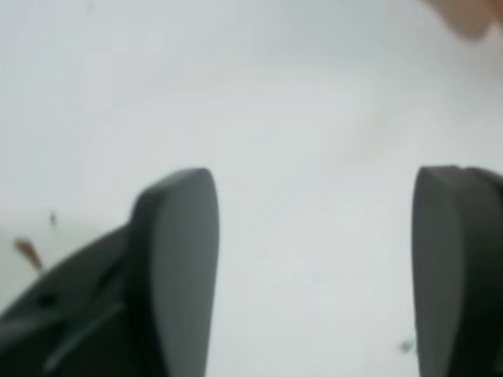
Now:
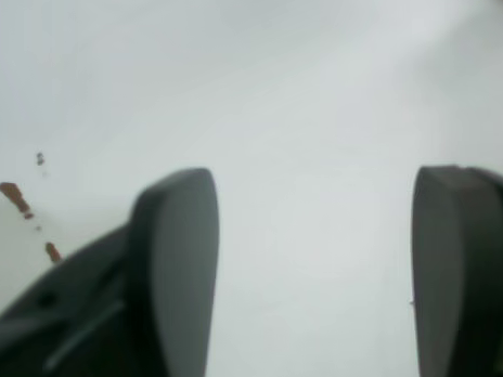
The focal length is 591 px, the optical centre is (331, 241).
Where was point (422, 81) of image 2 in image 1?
[403, 145]
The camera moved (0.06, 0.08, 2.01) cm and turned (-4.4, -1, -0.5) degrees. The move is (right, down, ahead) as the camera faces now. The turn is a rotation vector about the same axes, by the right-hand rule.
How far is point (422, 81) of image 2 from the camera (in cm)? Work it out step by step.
In image 1: (403, 145)
Lens distortion: small
Corrected for the turn = (403, 145) rotated by (4.4, 1, 0.5) degrees = (416, 98)
Disparity in y = 98 - 81 = 17 px
Pixels from centre = 98 - 241 = -143 px
Depth = (focal length * move down - pixels from centre * move ahead) / disparity = (591 * 0.08 - (-143) * 2.01) / 17 = (47.28 - (-287.43)) / 17 = 334.71 / 17 = 19.7 cm
